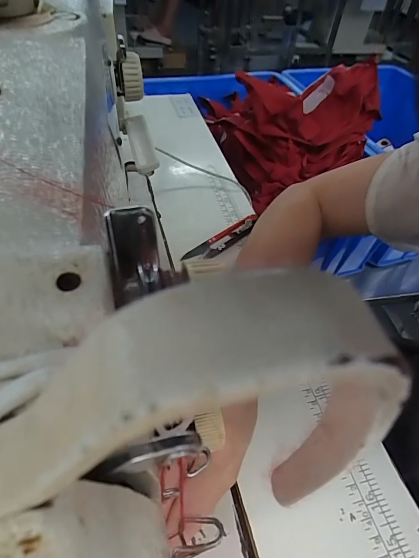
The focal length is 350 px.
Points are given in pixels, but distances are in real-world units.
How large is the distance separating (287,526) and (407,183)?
0.262 m

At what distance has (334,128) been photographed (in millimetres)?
556

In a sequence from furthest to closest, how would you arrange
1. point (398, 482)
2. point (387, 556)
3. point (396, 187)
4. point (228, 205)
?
point (228, 205), point (396, 187), point (398, 482), point (387, 556)

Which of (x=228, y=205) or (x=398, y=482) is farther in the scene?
(x=228, y=205)

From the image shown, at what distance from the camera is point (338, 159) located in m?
0.585

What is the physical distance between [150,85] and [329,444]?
2.632ft

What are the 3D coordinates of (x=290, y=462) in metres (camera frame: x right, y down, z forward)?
(0.057, 0.129, 0.246)

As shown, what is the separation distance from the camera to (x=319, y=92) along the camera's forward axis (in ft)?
2.046

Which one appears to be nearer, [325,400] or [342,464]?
[342,464]

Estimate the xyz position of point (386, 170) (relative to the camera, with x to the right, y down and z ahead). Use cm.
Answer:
(14.6, -8.9, 28.8)

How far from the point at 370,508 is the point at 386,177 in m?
0.245

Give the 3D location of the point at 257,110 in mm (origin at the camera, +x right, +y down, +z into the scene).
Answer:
(76, -268, 555)

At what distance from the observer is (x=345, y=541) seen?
0.217m

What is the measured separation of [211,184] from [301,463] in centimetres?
32.8

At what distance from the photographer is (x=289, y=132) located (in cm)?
55.0

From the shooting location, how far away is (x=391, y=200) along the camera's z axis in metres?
0.287

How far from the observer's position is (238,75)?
1.806 feet

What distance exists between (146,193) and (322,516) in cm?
36.8

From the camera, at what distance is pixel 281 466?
0.799 feet

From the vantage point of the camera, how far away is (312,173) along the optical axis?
0.578 m

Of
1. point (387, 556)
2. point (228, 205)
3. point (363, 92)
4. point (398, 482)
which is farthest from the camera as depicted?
point (363, 92)
